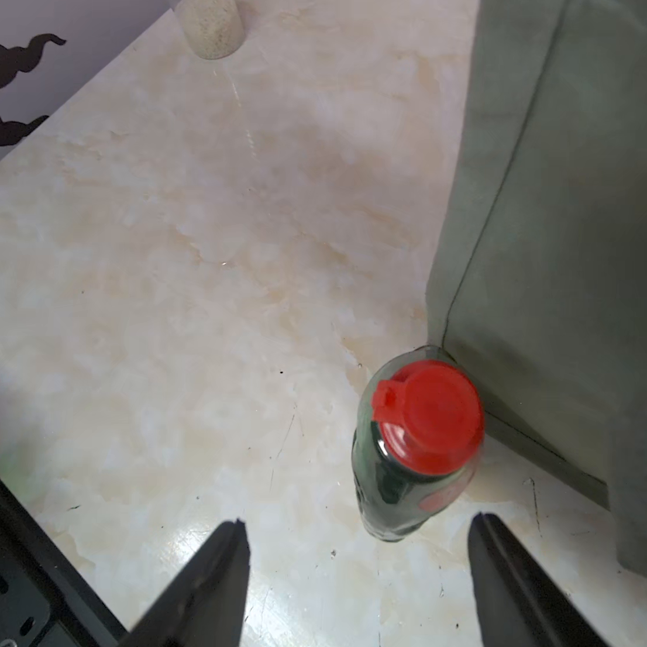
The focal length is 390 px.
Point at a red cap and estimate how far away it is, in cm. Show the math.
Location: (429, 400)
Edge pixels: (405, 365), (456, 469)
Size in pixels = sqrt((456 - 405)**2 + (469 - 365)**2) = 116 px
Real size ~ 2.9 cm
Depth = focal length * real size / size in pixels = 390 * 2.9 / 116 = 9.8 cm
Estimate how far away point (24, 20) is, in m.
0.415
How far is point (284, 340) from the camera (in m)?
0.325
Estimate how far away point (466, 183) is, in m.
0.111
